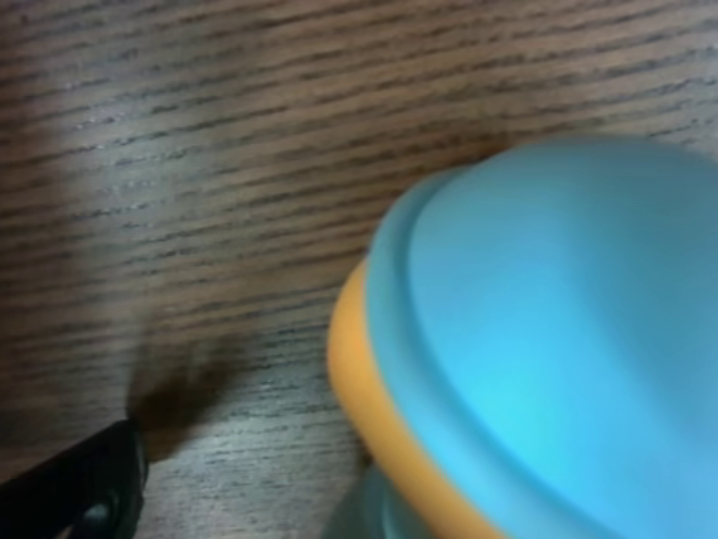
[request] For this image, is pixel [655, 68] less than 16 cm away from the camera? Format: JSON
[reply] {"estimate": true}
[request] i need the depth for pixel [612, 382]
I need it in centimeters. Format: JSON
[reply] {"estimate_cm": 5.7}
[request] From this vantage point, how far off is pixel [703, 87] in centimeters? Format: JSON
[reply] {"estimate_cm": 6.9}
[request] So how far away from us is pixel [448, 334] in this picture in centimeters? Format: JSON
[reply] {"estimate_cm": 6.1}
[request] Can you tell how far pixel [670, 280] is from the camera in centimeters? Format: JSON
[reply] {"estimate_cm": 6.0}
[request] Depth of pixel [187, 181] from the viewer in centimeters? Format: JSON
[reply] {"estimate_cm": 8.1}
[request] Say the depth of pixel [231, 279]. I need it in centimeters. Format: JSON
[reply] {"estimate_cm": 8.7}
